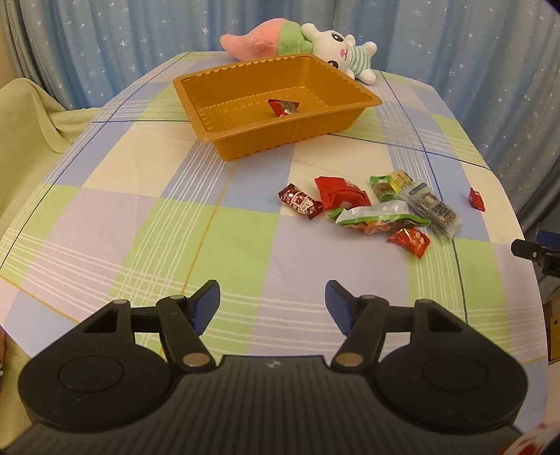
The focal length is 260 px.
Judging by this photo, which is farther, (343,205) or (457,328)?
(343,205)

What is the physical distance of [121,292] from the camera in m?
0.22

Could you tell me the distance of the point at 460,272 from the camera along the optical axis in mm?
243

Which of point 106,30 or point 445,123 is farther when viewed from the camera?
point 106,30

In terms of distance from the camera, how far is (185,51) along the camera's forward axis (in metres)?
0.73

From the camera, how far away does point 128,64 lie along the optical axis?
75.8 centimetres

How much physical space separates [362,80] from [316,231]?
460mm

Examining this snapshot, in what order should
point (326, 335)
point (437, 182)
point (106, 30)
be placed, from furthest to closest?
1. point (106, 30)
2. point (437, 182)
3. point (326, 335)

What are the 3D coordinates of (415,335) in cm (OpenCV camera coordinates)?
(4.3, 3.4, 6.6)

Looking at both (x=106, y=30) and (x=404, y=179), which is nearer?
(x=404, y=179)

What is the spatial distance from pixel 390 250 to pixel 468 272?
0.11 meters

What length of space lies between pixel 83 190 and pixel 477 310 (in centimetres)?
53.5

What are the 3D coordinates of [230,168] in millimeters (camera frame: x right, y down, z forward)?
(-56, -70, 334)

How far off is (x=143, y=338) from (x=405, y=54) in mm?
897

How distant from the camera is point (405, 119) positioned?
17.33 inches

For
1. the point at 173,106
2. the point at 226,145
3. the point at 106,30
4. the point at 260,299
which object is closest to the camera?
the point at 260,299

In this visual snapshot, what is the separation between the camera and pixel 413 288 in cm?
23.4

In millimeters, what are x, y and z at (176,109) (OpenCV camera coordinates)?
(-181, -210, 432)

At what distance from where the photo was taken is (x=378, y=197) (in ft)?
1.00

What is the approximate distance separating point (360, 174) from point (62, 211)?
42.2 cm

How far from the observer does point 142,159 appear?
0.35m

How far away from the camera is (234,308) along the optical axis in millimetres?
222

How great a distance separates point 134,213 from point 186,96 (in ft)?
0.60
